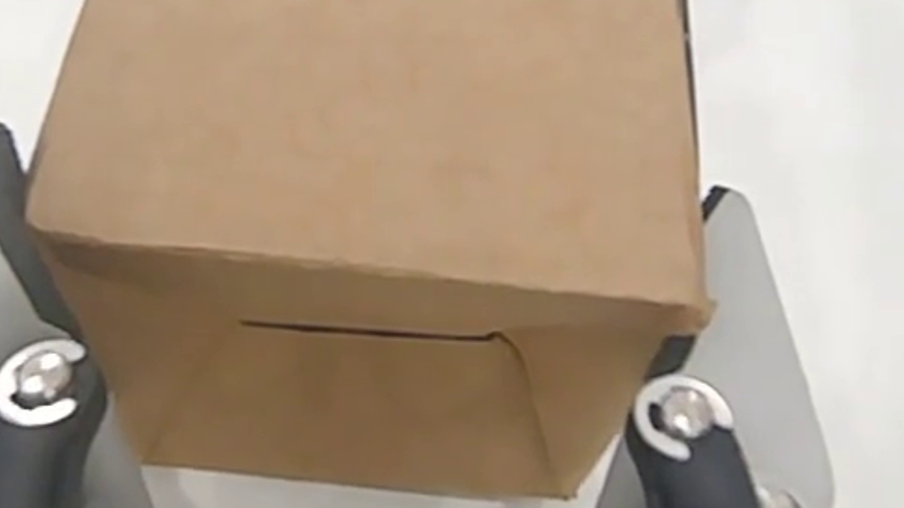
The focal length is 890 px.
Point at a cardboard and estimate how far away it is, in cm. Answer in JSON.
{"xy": [363, 192], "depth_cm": 10.4}
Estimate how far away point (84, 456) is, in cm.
8.5
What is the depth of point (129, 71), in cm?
11.1
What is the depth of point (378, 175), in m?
0.11
